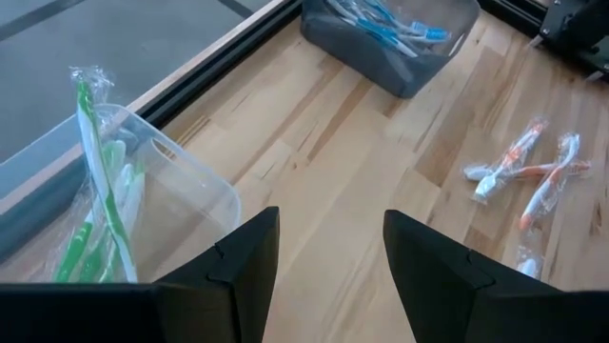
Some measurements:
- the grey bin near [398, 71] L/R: right
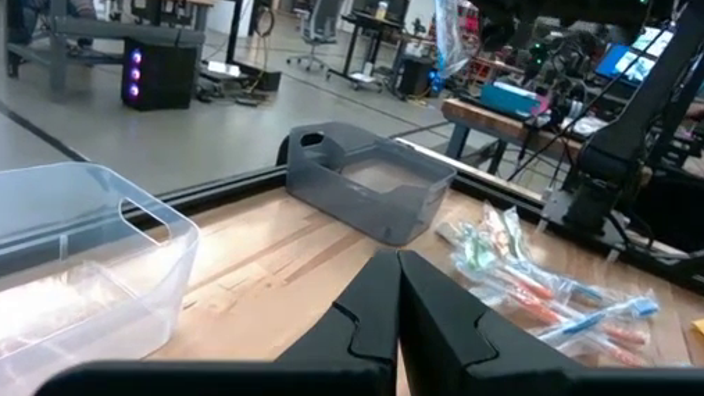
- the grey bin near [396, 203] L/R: right
